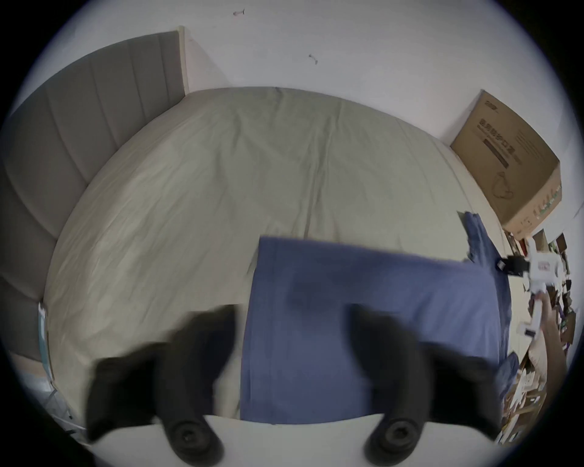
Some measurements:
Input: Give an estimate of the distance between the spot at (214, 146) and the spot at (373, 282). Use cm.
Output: The distance is about 35.4 centimetres.
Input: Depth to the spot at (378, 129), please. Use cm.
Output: 44.9 centimetres, roughly.
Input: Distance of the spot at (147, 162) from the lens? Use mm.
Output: About 256 millimetres from the camera.
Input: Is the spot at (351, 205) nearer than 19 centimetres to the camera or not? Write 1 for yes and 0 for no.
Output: 0
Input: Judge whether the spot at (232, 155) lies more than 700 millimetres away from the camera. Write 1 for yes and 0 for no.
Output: 0
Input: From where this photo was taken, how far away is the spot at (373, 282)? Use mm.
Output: About 186 millimetres from the camera.
